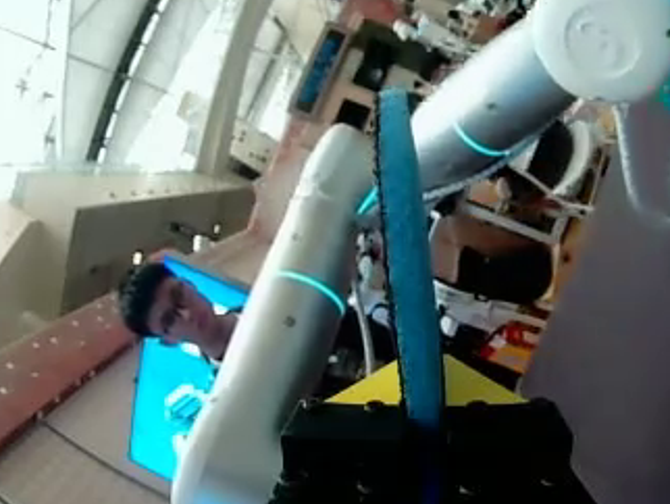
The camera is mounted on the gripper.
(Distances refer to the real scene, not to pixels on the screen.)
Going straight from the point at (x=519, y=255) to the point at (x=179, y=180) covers 20.3ft.
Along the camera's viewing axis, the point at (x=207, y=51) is 22.8ft out.
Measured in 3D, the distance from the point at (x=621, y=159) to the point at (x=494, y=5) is 15.6ft.
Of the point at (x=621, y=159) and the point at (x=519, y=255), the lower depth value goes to the point at (x=621, y=159).
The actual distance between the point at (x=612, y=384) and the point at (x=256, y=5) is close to 23.8ft.
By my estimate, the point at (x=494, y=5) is 14.4ft from the camera.
